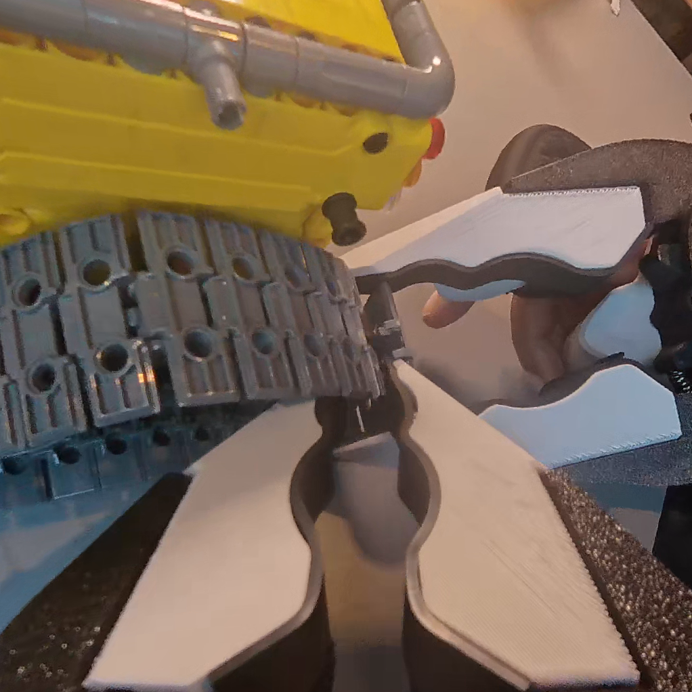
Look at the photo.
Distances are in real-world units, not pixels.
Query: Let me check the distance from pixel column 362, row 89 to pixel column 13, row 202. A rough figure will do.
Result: 2 inches
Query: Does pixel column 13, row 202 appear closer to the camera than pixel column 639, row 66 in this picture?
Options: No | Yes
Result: Yes
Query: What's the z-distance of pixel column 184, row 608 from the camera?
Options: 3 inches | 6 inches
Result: 3 inches
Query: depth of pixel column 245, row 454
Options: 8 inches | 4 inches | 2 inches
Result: 4 inches
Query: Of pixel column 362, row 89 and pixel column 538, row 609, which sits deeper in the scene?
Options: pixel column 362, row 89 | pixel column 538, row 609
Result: pixel column 362, row 89
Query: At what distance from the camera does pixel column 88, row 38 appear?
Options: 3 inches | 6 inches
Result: 3 inches
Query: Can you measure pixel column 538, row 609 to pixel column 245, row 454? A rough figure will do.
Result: 2 inches
